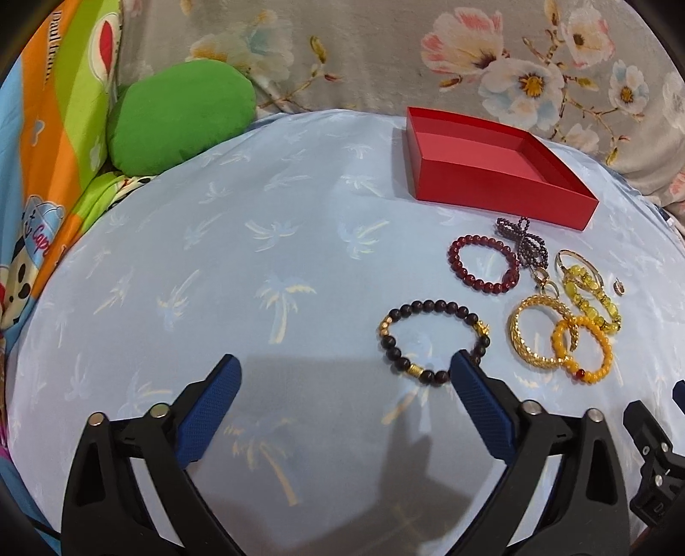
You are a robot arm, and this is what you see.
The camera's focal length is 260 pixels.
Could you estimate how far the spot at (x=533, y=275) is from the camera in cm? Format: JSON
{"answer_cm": 18.1}
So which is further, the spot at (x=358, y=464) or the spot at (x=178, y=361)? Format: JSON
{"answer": "spot at (x=178, y=361)"}
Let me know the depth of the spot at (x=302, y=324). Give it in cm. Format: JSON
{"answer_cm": 15.9}
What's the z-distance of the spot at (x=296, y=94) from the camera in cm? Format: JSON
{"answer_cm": 50.0}
